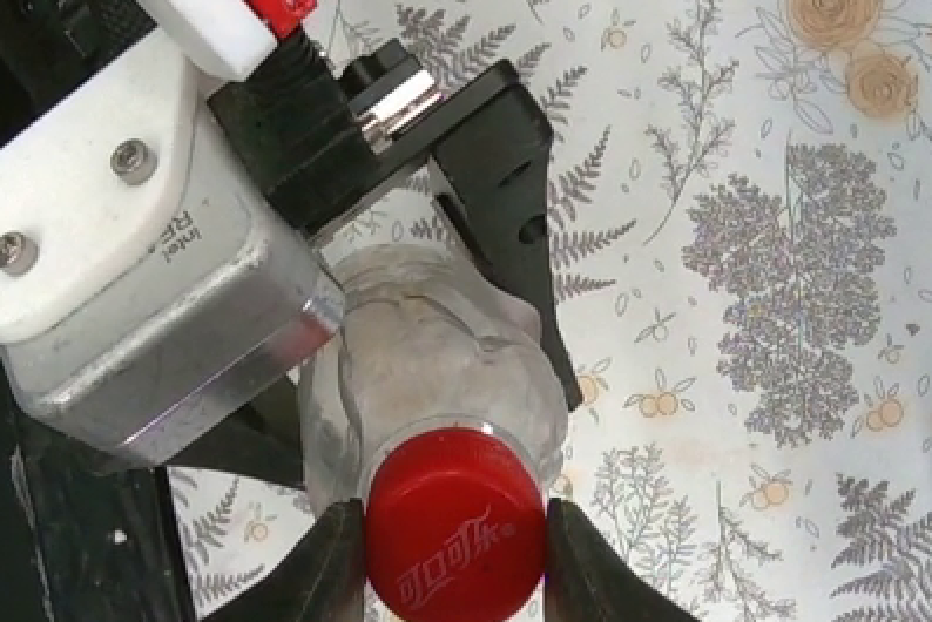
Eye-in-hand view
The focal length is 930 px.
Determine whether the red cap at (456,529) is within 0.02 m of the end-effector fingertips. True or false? true
